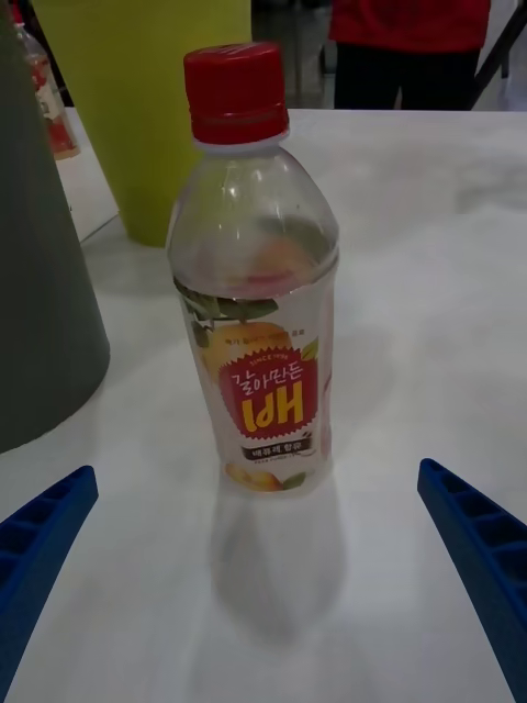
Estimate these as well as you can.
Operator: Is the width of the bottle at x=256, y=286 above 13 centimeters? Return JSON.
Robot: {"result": false}
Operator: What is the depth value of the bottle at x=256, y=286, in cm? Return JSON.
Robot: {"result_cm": 15}
